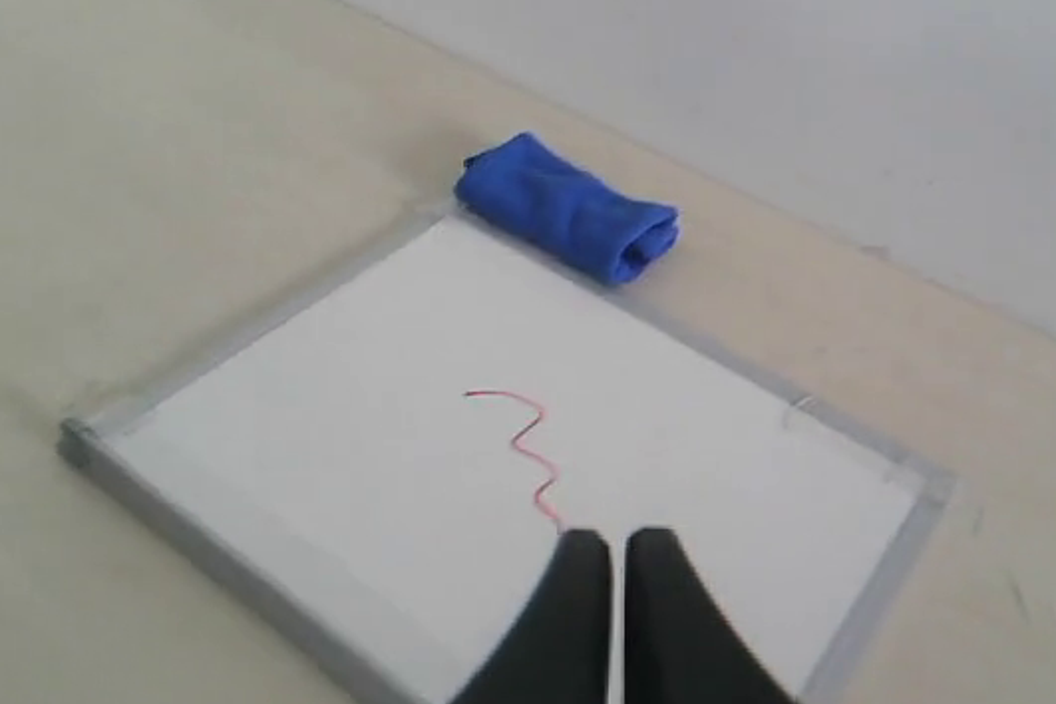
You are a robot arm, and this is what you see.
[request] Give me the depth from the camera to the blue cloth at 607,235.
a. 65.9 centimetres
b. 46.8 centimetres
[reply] a. 65.9 centimetres
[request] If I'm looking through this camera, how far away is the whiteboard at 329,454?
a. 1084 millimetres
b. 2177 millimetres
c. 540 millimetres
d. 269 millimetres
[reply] c. 540 millimetres
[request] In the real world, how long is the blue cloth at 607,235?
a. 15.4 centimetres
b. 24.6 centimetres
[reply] a. 15.4 centimetres
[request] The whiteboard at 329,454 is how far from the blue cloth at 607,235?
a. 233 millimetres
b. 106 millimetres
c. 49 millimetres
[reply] a. 233 millimetres
